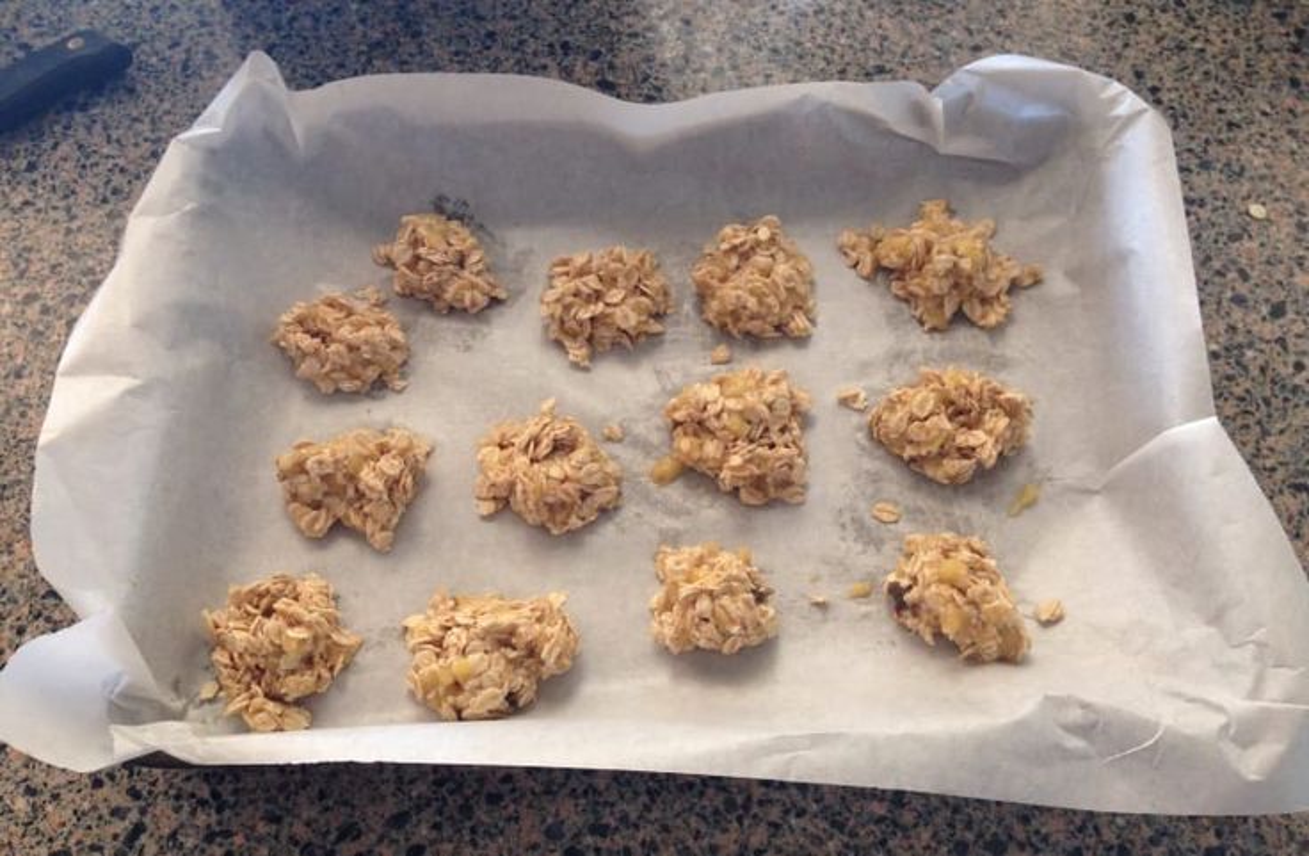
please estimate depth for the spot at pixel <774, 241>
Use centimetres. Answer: approx. 65.3 centimetres
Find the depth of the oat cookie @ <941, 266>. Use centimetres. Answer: approx. 63.3 centimetres
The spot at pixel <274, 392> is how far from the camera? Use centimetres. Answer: approx. 62.9 centimetres
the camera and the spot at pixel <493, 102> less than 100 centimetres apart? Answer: yes
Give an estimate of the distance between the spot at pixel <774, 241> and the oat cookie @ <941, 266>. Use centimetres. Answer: approx. 6.3 centimetres
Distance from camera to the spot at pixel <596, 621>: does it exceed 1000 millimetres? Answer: no
